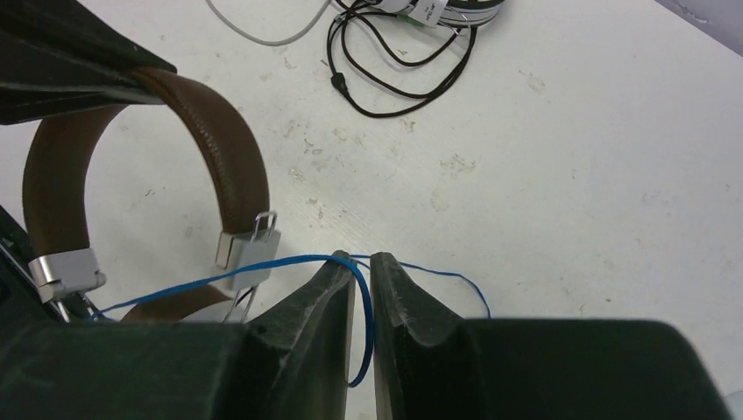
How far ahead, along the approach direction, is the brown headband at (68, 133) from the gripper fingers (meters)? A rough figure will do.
approximately 0.08 meters
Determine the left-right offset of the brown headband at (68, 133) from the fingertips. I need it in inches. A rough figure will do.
left: 6 inches
